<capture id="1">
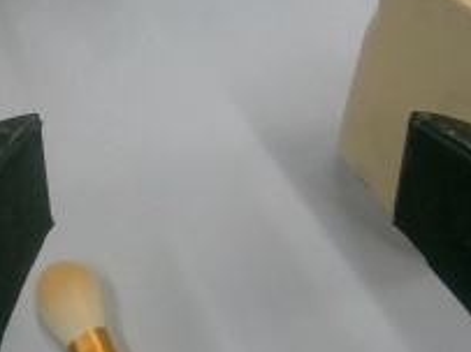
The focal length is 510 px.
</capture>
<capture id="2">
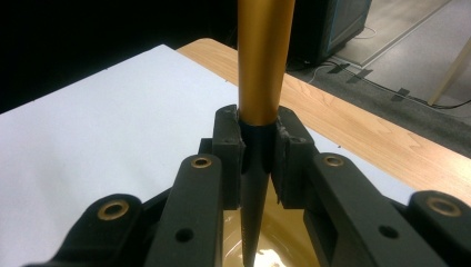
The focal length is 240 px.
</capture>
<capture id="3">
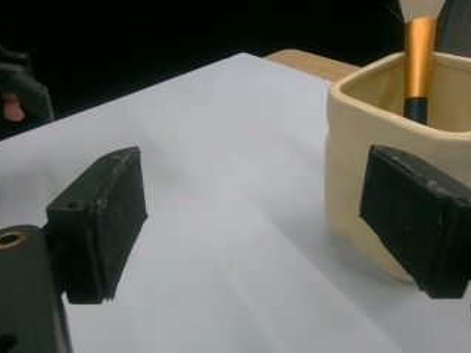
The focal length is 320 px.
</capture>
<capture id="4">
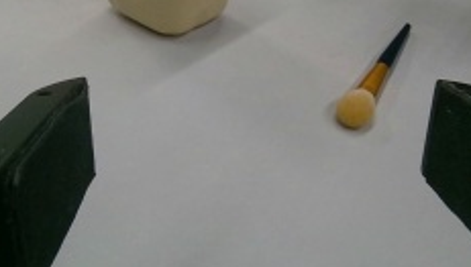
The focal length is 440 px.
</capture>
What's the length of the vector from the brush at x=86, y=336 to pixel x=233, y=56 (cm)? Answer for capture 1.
19.2 centimetres
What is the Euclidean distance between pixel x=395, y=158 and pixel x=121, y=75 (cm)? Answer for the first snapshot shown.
16.6 centimetres
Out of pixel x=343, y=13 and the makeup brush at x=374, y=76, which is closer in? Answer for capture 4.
the makeup brush at x=374, y=76
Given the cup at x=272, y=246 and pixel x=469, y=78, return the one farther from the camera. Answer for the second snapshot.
pixel x=469, y=78
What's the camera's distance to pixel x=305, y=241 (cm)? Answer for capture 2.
20.7 centimetres
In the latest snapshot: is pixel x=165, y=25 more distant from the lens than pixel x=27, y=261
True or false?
true
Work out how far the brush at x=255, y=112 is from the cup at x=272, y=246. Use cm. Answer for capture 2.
16.5 centimetres
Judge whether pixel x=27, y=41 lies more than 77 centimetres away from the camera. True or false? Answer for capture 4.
false
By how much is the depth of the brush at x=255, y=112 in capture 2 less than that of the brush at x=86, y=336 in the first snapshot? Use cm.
9.6 centimetres
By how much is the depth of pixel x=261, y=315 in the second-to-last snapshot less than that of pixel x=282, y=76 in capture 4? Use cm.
13.3 centimetres
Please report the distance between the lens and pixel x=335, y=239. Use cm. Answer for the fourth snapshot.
23.0 centimetres
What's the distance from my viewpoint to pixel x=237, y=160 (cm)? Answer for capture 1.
25.8 centimetres
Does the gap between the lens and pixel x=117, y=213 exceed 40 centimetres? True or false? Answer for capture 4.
false
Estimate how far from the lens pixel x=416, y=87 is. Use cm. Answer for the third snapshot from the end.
140.1 centimetres
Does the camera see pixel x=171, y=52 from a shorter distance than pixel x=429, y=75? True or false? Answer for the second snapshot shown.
true
